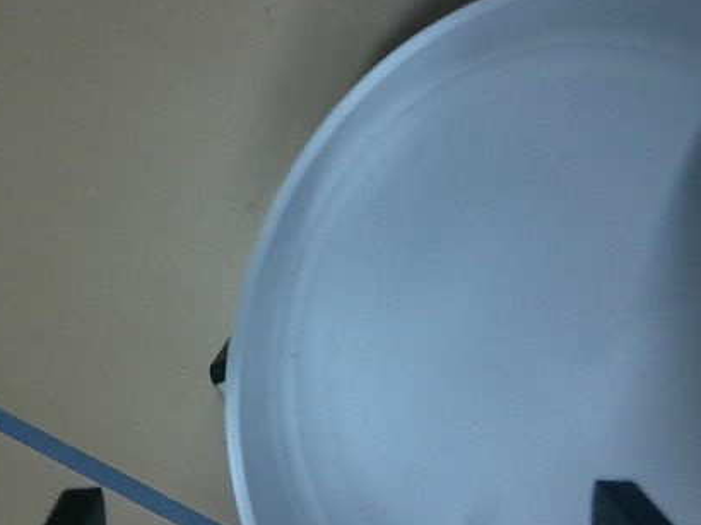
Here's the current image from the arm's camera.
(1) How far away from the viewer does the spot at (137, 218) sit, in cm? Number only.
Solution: 27.0
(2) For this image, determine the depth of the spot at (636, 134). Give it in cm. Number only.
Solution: 23.0
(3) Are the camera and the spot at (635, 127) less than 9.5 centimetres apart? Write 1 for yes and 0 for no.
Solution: 0
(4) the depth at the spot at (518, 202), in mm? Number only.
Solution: 240
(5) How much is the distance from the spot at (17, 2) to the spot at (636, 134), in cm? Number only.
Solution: 19.8
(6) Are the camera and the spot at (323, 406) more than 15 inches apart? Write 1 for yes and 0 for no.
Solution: 0
